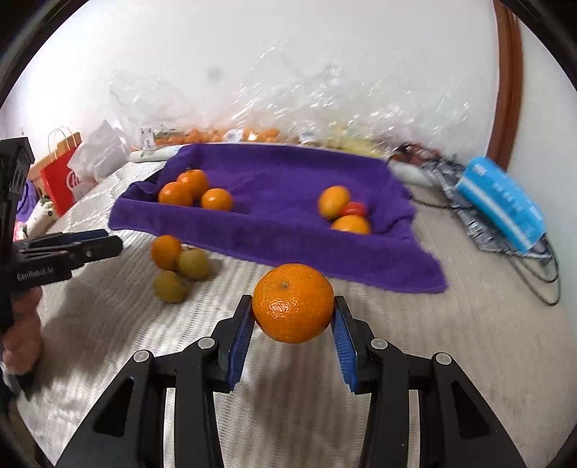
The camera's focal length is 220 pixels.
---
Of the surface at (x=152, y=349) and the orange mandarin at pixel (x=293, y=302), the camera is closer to the orange mandarin at pixel (x=293, y=302).
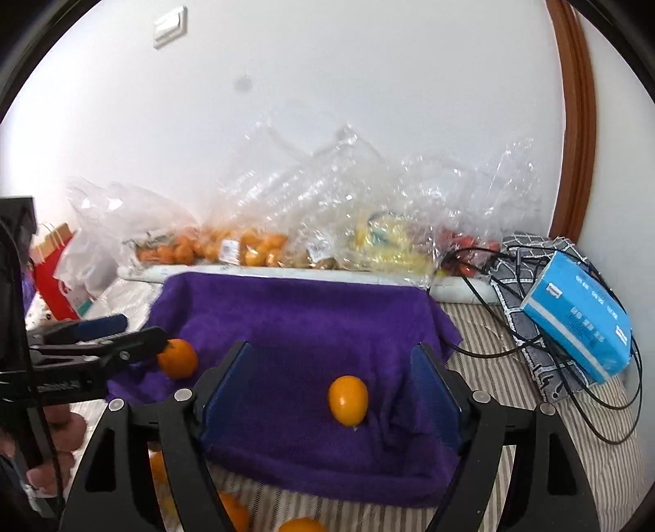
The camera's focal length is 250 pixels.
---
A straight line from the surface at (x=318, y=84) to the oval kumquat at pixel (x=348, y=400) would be 429 mm long.
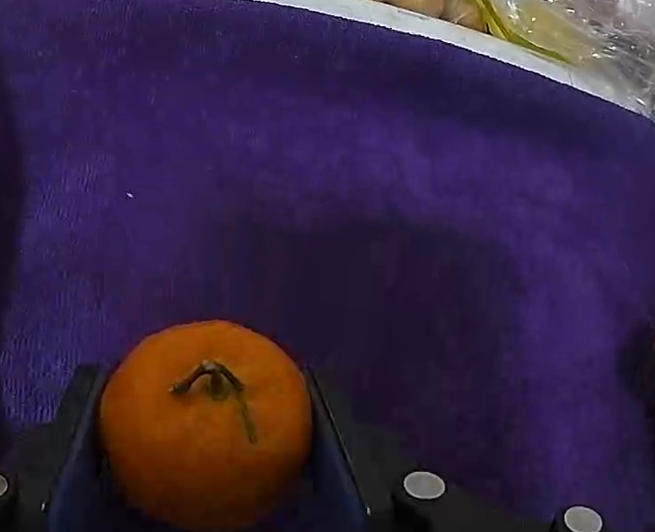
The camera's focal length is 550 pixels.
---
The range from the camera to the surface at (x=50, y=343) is 120 mm.
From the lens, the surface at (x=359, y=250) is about 171 mm away.
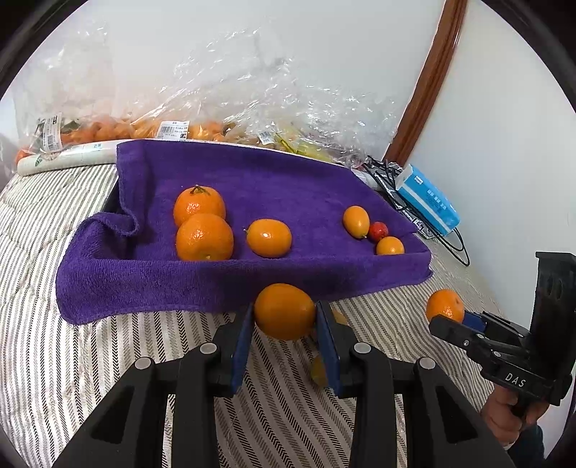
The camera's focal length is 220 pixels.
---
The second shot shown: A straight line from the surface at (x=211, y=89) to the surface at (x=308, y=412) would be 513 mm long.
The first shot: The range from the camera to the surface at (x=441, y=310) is 152 mm.
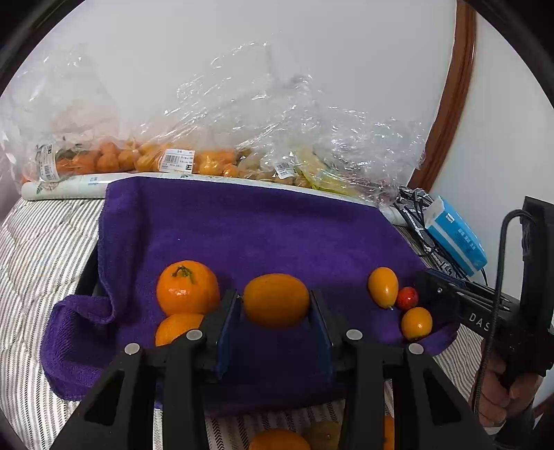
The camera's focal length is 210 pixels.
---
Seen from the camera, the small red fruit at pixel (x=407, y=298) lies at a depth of 175 mm.
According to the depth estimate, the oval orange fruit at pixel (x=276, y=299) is 107 mm from the camera.
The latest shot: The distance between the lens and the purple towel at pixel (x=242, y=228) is 225 mm.
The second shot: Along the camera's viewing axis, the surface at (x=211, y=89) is 321 mm out.
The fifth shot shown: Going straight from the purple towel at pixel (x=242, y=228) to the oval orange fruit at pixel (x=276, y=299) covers 130 mm.
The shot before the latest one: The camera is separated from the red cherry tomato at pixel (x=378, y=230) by 245 mm.
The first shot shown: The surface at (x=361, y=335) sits 84 mm from the camera.
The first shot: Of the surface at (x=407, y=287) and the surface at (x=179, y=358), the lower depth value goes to the surface at (x=179, y=358).
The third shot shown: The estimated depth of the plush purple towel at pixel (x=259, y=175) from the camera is 171 mm.
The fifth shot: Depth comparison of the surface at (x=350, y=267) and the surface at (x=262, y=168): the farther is the surface at (x=262, y=168).
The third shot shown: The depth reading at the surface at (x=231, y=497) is 92 mm.
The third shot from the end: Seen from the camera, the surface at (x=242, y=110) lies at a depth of 178 mm.
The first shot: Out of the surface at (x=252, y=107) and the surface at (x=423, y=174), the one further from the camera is the surface at (x=252, y=107).
